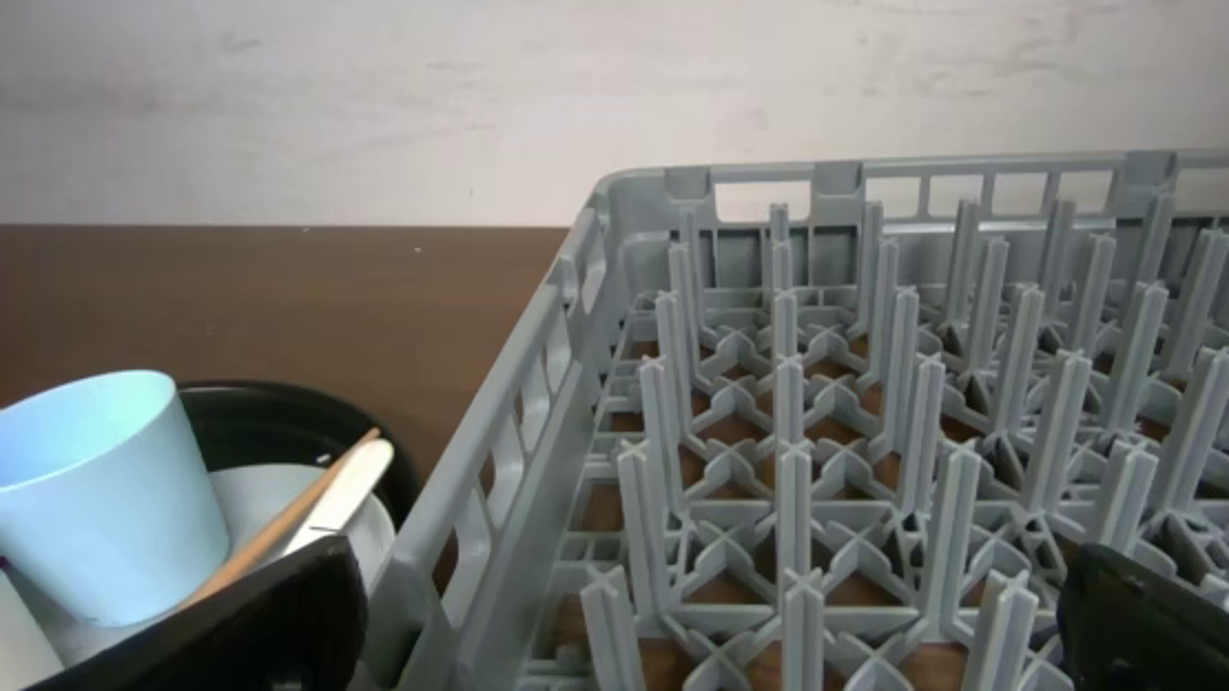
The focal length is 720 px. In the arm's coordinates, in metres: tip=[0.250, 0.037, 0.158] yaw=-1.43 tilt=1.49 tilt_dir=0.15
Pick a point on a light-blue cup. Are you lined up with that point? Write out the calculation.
Light-blue cup: pixel (100, 497)
Spot straight below the gripper: below the image
Error right in the image: about -0.227 m
Error up in the image: about 0.125 m
Image right, in the arm's axes = (cos(yaw), sin(yaw)) = (cos(-1.43), sin(-1.43)) = (0.140, -0.990)
Image up, in the arm's axes = (-sin(yaw), cos(yaw)) = (0.990, 0.140)
Move = error right * image right + error up * image up = -0.227 * (0.140, -0.990) + 0.125 * (0.990, 0.140) = (0.092, 0.242) m
Goal = tip + move = (0.250, 0.037) + (0.092, 0.242) = (0.342, 0.279) m
Length of the move = sqrt(0.092^2 + 0.242^2) = 0.259 m
Lined up (within 0.02 m)? 0.259 >= 0.02, so no
